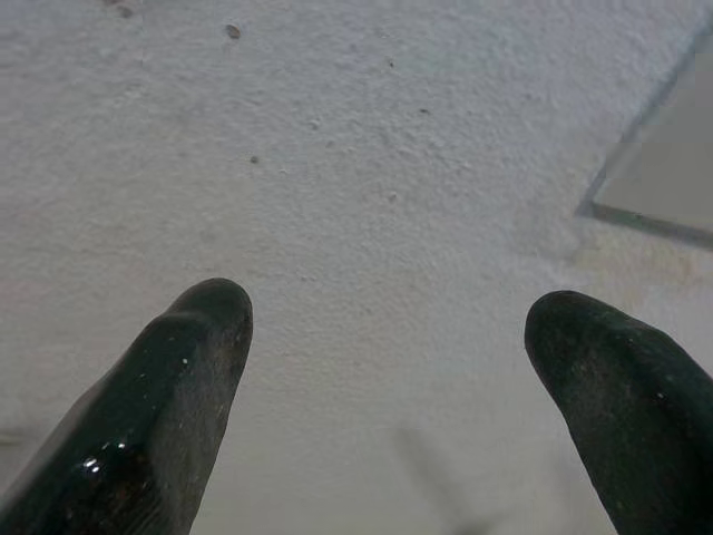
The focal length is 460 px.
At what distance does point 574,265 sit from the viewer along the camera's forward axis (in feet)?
0.592

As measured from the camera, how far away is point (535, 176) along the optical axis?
0.151 m

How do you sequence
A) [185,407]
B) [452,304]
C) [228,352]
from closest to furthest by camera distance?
[185,407], [228,352], [452,304]

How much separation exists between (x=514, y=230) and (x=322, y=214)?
7.0cm

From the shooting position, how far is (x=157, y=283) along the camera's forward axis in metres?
0.156

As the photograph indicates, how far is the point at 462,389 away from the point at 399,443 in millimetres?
53

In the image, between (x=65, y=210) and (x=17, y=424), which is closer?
(x=65, y=210)

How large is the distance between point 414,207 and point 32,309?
136 millimetres

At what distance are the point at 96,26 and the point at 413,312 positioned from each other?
5.46 inches

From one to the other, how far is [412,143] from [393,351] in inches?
3.86

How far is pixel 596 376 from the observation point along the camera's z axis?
0.078m

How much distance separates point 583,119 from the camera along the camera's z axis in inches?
5.46

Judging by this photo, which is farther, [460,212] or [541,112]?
[460,212]

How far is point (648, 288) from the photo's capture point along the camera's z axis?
0.196 m

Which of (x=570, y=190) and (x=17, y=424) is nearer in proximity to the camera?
(x=570, y=190)

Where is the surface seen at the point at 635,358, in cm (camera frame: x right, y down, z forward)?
(4.3, 1.4, 7.0)

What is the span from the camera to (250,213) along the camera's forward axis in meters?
0.144

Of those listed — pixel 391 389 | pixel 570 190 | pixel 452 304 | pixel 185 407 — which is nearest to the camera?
pixel 185 407

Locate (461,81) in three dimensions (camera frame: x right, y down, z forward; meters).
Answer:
(0.028, -0.053, 0.127)

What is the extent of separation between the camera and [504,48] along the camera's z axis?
0.402 ft

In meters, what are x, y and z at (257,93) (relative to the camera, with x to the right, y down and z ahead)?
(-0.028, -0.048, 0.121)

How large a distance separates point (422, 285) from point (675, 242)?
103mm

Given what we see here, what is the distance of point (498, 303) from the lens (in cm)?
18.9
